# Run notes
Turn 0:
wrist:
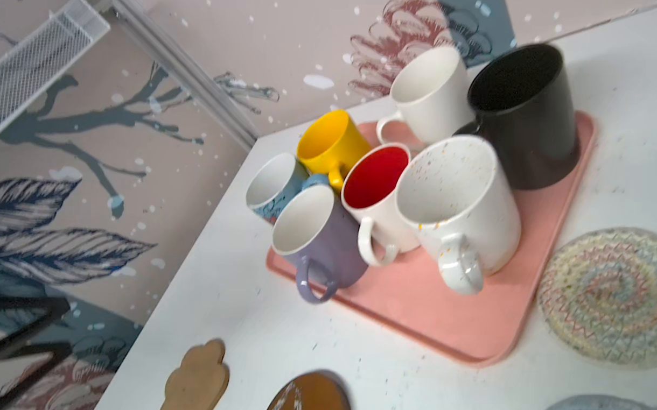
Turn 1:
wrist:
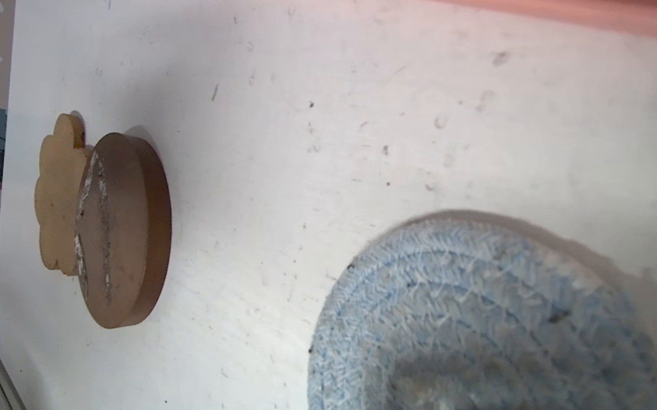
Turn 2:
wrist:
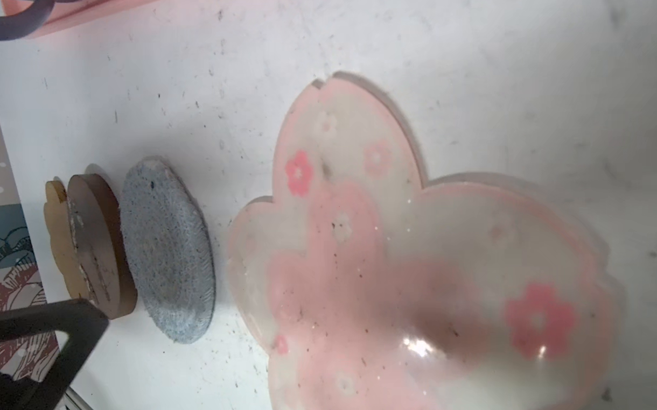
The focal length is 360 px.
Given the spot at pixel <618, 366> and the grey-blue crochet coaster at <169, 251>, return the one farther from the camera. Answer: the grey-blue crochet coaster at <169, 251>
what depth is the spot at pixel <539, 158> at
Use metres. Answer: 0.078 meters
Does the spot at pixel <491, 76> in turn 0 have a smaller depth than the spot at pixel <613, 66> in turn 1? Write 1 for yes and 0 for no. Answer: 0
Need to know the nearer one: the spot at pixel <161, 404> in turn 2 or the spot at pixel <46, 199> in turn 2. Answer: the spot at pixel <161, 404> in turn 2
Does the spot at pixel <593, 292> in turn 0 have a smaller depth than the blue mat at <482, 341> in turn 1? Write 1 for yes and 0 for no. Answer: 0
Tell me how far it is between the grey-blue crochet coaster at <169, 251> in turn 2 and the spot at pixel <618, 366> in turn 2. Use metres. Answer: 0.216 meters
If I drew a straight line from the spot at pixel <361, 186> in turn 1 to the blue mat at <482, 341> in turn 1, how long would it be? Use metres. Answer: 0.060 meters
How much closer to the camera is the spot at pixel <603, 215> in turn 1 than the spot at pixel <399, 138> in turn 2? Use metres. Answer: 0.031 meters
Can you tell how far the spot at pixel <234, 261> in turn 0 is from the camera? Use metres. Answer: 0.630 meters
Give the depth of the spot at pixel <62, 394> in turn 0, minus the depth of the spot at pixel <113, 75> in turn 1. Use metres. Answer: 0.390 meters
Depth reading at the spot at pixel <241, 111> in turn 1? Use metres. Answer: 0.171 meters
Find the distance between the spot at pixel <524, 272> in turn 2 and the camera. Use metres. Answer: 0.083 meters
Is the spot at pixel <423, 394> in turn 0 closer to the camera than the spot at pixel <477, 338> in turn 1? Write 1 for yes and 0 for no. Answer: 0
